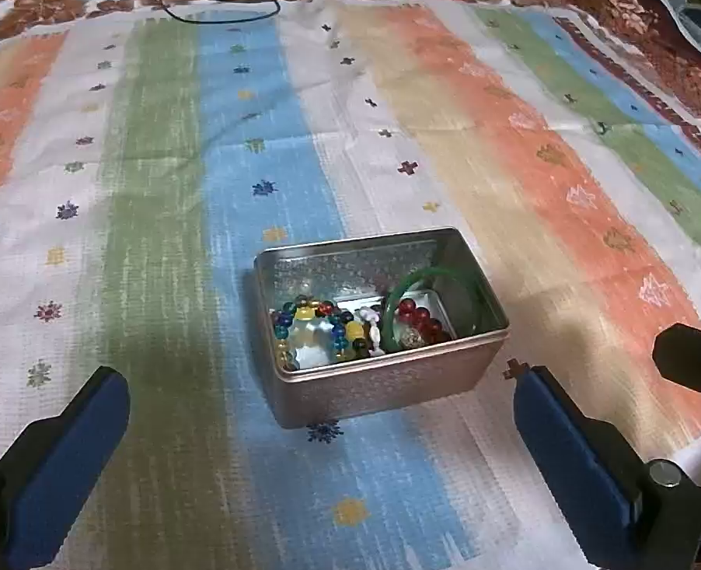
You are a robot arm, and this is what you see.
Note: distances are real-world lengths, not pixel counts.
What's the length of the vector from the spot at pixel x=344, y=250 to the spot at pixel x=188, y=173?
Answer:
Approx. 0.205 metres.
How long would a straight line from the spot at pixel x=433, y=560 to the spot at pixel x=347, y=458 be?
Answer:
Approx. 0.082 metres.
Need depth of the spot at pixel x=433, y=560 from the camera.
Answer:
Approx. 0.230 metres.
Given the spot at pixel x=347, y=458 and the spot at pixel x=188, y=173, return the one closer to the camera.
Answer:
The spot at pixel x=347, y=458.
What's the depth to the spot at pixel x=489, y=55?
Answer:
Approx. 0.664 metres.
